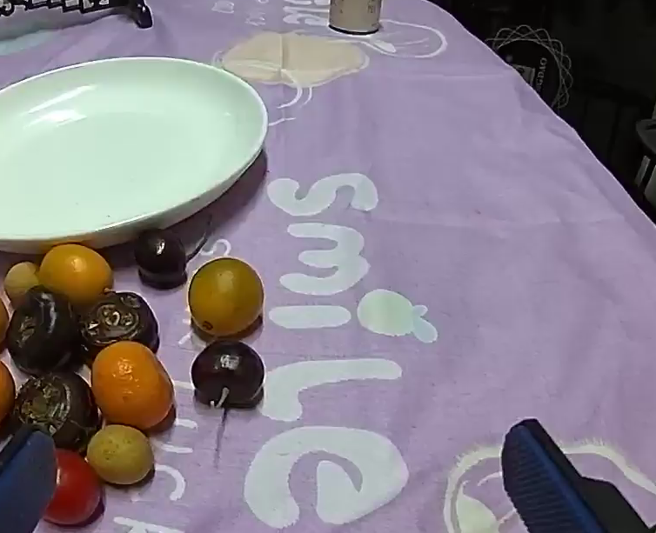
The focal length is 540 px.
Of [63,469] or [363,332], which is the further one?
[363,332]

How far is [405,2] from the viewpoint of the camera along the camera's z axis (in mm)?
737

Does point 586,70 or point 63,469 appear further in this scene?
point 586,70

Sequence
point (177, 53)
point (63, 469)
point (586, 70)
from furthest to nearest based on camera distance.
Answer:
point (586, 70), point (177, 53), point (63, 469)

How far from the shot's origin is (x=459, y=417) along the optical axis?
231mm

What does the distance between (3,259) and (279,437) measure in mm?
202

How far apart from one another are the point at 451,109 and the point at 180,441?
0.38 meters

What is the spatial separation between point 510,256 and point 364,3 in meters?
0.43

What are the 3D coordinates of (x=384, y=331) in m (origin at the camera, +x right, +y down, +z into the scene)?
(0.029, 0.033, 0.267)

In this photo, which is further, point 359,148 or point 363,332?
point 359,148

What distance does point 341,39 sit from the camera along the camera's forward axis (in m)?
0.59

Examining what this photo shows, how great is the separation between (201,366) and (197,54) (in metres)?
0.43

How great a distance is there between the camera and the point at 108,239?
268 millimetres

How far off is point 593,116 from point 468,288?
1417mm

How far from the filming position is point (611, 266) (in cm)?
31.7

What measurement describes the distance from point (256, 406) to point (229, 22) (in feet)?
1.83

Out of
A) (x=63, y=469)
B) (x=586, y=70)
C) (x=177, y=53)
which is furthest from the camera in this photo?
(x=586, y=70)

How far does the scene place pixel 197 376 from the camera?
0.723ft

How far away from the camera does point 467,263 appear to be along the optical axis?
0.31 metres

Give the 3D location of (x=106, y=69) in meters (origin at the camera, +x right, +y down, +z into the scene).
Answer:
(-0.195, -0.179, 0.427)

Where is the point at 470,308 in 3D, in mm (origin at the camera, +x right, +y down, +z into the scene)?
(77, 22, 283)

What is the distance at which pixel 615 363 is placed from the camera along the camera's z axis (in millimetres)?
256

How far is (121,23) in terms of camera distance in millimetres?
634
